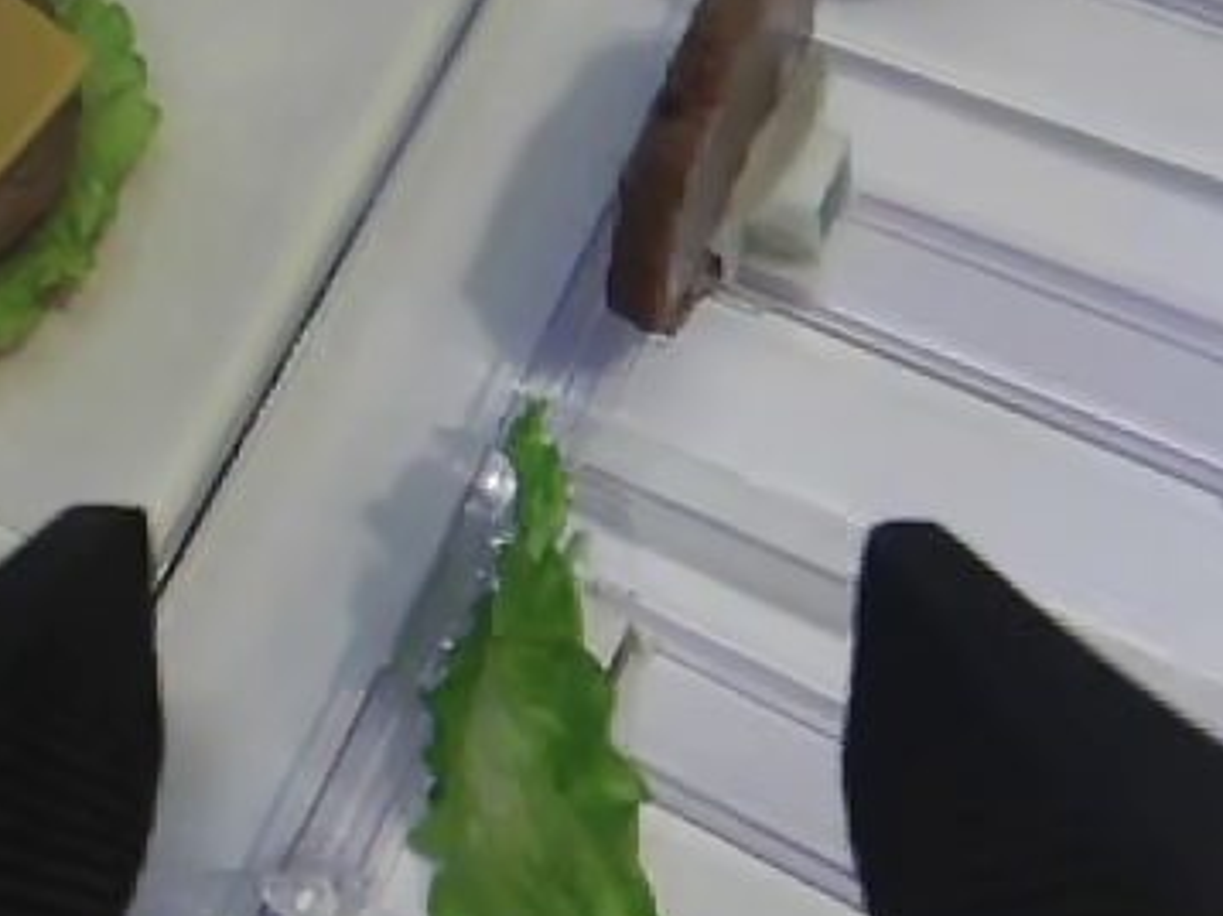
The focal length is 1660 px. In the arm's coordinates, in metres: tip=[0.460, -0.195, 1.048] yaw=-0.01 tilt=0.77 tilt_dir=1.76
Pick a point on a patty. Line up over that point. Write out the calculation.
Patty: pixel (29, 189)
Going straight down, the gripper lands at: (743, 797)
Error right in the image ≈ -0.151 m
Error up in the image ≈ 0.129 m
Image right, in the arm's axes = (cos(yaw), sin(yaw)) = (cos(-0.01), sin(-0.01)) = (1.000, -0.010)
Image up, in the arm's axes = (-sin(yaw), cos(yaw)) = (0.010, 1.000)
Move = error right × image right + error up × image up = -0.151 × (1.000, -0.010) + 0.129 × (0.010, 1.000) = (-0.150, 0.131) m
New position = tip + move = (0.460, -0.195) + (-0.150, 0.131) = (0.310, -0.064) m
Distance to move = √((-0.150)² + 0.131²) = 0.199 m
Lined up to begin with (within 0.02 m)? 0.199 ≥ 0.02, so no
